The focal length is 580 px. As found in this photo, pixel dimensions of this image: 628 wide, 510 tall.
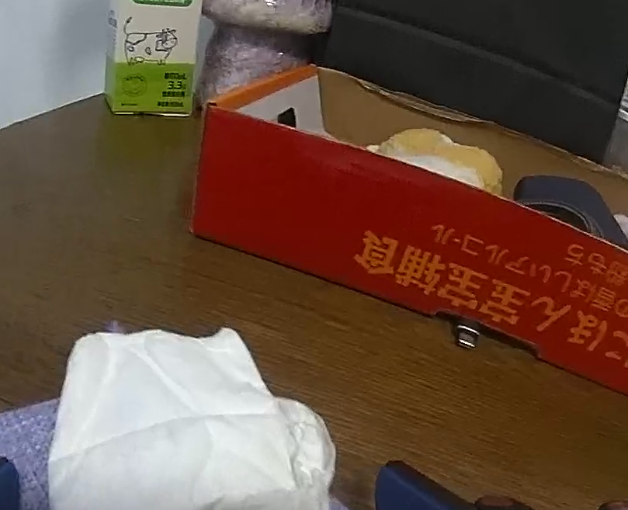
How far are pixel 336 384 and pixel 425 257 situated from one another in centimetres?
8.1

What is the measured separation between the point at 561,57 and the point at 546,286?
0.881 ft

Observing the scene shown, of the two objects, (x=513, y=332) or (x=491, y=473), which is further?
(x=513, y=332)

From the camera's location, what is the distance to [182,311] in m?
0.240

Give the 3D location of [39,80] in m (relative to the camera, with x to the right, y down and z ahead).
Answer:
(-0.346, -0.240, 0.672)

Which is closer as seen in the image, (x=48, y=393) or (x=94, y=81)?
(x=48, y=393)

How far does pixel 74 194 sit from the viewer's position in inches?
12.54

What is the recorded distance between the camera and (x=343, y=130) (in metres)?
0.484

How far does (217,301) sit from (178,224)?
0.077 metres

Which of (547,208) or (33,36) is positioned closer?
(547,208)

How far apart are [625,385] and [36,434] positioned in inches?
10.78

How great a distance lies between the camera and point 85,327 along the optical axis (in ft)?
0.701

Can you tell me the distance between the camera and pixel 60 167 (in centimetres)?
35.4

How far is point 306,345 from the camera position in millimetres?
240

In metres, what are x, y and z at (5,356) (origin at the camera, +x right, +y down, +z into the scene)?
(-0.112, 0.036, 0.187)

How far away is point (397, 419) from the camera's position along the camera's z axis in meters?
0.212

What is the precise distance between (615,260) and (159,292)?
0.690ft

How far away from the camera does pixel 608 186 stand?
1.441ft

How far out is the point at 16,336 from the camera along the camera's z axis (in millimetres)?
199

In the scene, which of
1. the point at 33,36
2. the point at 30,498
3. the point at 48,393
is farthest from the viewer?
the point at 33,36

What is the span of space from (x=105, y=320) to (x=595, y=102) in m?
0.419

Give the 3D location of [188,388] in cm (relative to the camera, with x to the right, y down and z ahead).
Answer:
(-3.2, 3.4, 14.2)

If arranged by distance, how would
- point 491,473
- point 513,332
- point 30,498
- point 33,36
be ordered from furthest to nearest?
point 33,36 > point 513,332 > point 491,473 > point 30,498
